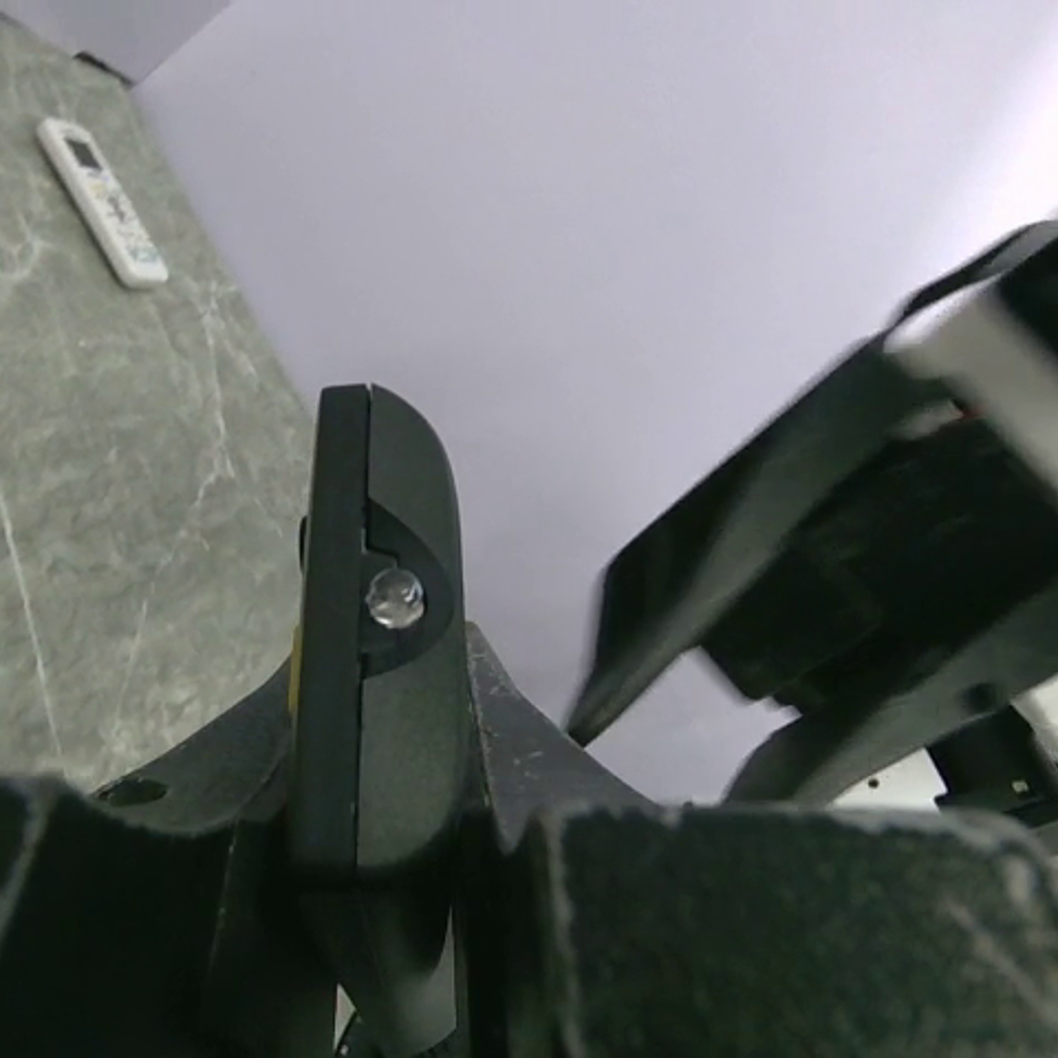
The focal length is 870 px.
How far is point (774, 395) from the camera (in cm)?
75.6
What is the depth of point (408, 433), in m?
0.077
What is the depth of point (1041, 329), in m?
0.194
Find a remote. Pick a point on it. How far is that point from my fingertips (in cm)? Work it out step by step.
Where the fingertips would meet: pixel (408, 637), depth ≈ 14.9 cm
Remote: pixel (65, 142), depth ≈ 62.1 cm
Forward = object depth − fingertip depth = 62.1 − 14.9 = 47.2 cm
Right of the fingertips ≈ -26.8 cm
Down from the fingertips ≈ -30.3 cm
Straight-line distance = √(forward² + right² + down²) = √(47.2² + (-26.8)² + (-30.3)²) = 62.2 cm
